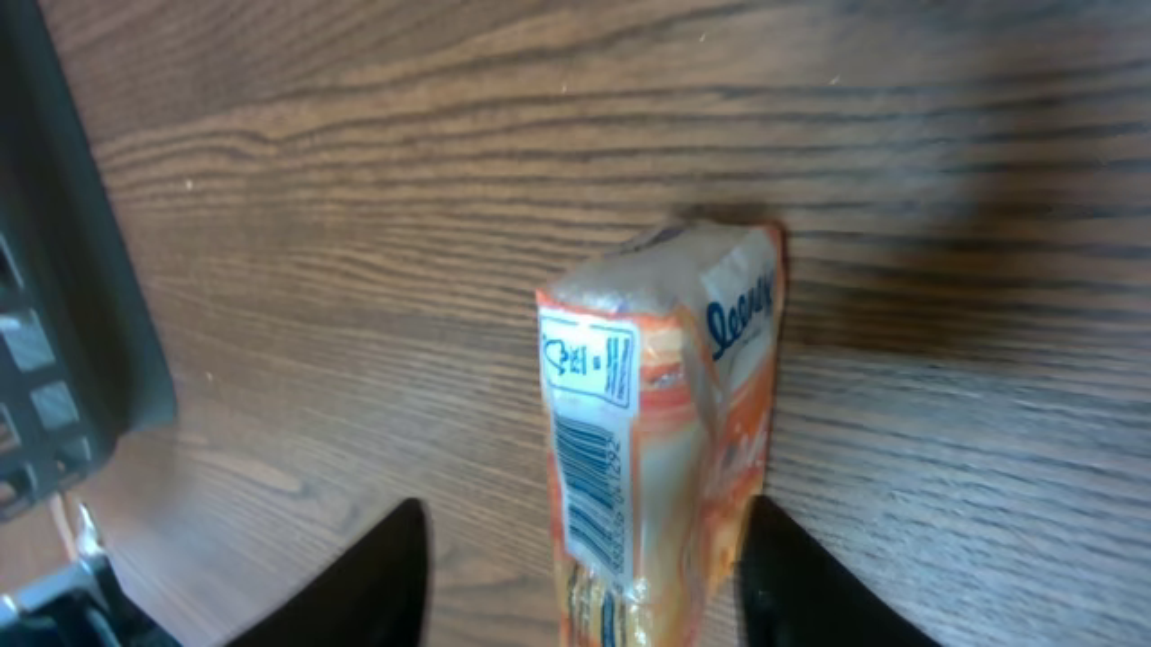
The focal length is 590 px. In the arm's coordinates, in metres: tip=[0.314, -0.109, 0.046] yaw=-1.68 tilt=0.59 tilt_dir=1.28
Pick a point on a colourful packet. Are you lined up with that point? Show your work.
Colourful packet: pixel (660, 313)
Where the gripper would land: (574, 529)
Gap right in the image: about 0.012 m
Gap up in the image: about 0.040 m
Image right, in the arm's axes = (cos(yaw), sin(yaw)) = (cos(-1.68), sin(-1.68)) = (-0.109, -0.994)
Image up, in the arm's axes = (-sin(yaw), cos(yaw)) = (0.994, -0.109)
Move = gap right * image right + gap up * image up = 0.012 * (-0.109, -0.994) + 0.040 * (0.994, -0.109) = (0.038, -0.016) m
New position = tip + move = (0.314, -0.109) + (0.038, -0.016) = (0.352, -0.125) m
Distance to move = sqrt(0.038^2 + (-0.016)^2) = 0.041 m
Lined up (within 0.02 m)? 0.041 >= 0.02, so no
